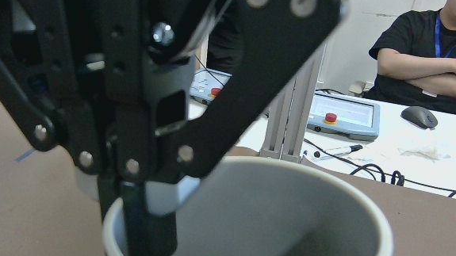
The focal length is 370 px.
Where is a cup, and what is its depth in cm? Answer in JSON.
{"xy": [278, 238], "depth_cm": 15.4}
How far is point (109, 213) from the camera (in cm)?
11.7
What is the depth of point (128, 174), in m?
0.121
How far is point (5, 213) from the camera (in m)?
0.480
